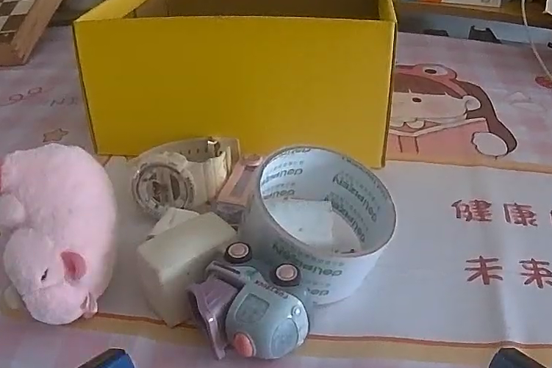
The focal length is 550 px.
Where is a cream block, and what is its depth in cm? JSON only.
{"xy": [181, 263], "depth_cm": 27.6}
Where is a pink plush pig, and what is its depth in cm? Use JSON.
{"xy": [59, 233], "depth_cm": 26.9}
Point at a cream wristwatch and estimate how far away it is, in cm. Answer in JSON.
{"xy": [181, 175], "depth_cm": 34.4}
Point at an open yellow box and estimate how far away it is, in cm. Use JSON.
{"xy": [239, 79], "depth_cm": 38.2}
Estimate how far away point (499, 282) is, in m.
0.32
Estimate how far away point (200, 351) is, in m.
0.28
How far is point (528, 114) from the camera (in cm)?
51.4
